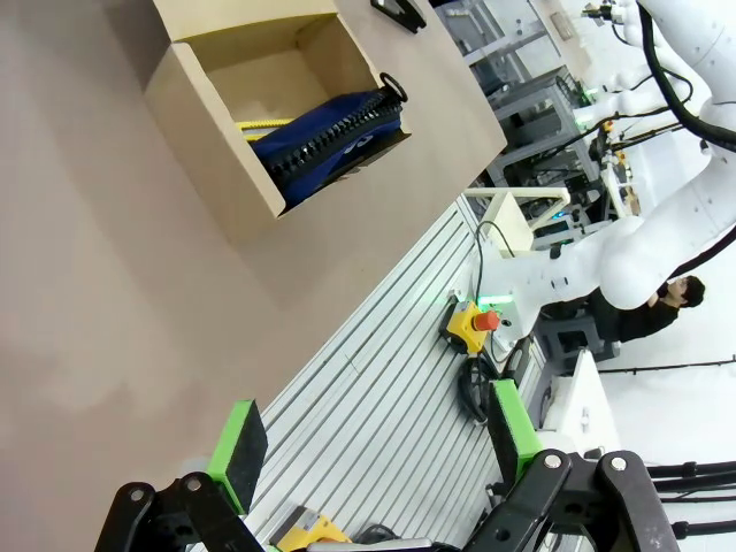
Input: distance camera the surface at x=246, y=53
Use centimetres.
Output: Roughly 40.8 cm from the viewpoint.
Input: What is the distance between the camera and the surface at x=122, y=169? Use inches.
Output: Close to 12.4 in.
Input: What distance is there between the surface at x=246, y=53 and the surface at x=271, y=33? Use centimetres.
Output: Around 3.7 cm, point to point.
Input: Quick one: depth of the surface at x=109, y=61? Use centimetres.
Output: Estimated at 30.9 cm.
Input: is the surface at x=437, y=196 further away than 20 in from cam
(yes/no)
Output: yes
